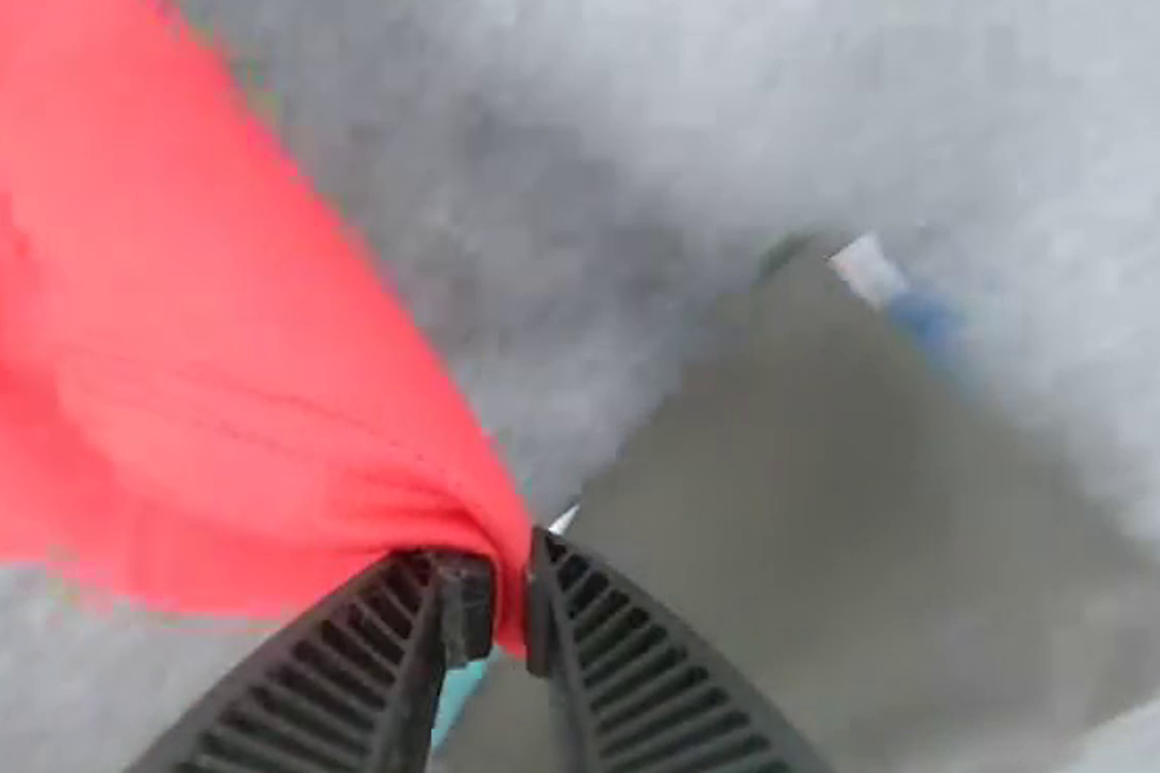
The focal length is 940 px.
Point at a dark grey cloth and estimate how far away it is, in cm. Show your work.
Position in the image: (905, 572)
Opposite edges: (685, 384), (1075, 741)
Apparent size = √((1075 - 685)² + (741 - 384)²) = 529 px
True size ≈ 14.3 cm
Distance = focal length · true size / apparent size = 940 · 14.3 / 529 = 25.4 cm
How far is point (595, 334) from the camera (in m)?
0.292
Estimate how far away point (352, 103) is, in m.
0.266
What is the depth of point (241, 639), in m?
0.276
